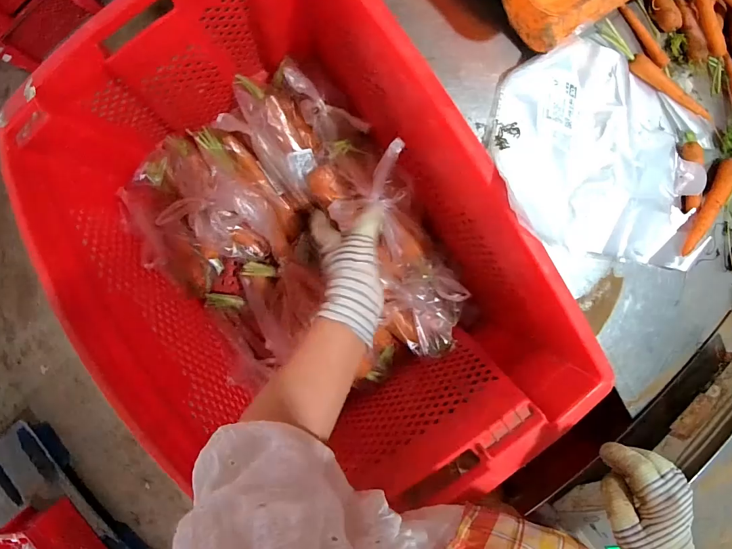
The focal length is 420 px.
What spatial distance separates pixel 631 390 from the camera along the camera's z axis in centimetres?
40.1

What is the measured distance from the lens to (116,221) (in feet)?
1.576

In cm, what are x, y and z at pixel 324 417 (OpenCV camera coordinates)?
(-4.1, 12.7, 35.7)

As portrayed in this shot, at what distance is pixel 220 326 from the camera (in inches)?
24.46

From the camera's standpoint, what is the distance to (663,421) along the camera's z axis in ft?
1.356

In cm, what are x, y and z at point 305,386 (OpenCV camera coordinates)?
(-5.4, 9.6, 34.8)

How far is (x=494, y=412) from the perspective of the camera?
401 millimetres

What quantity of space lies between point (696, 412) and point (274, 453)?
0.432 meters

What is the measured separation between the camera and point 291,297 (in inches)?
22.73

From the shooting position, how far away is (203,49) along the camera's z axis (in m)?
0.462

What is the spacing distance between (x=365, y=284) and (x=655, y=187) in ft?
1.079

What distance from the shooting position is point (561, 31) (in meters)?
0.306

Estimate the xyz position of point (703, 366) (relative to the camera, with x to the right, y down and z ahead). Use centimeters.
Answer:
(43.6, 14.0, 40.9)

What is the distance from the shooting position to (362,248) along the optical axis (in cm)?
40.8
